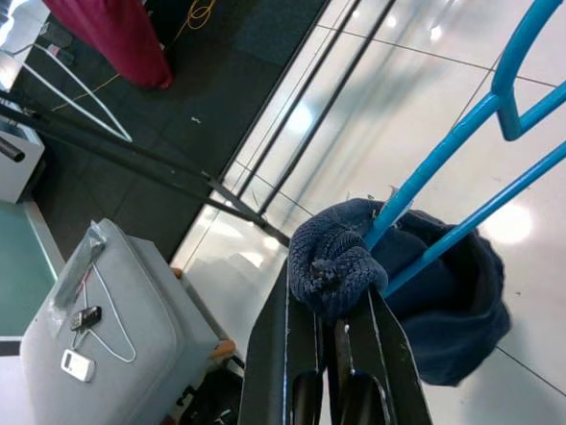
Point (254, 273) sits 109 centimeters from the camera.
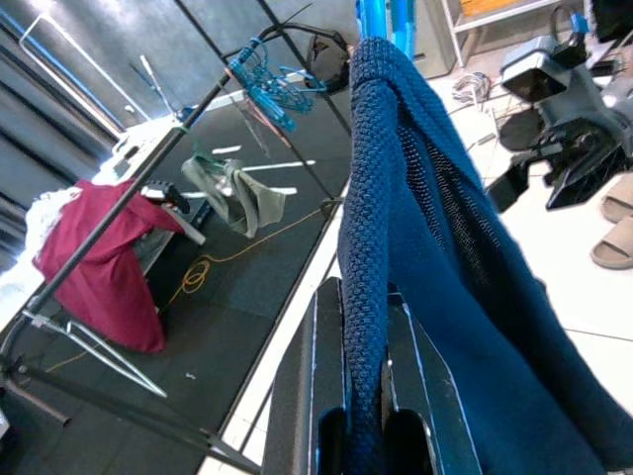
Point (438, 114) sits 10 centimeters from the camera.
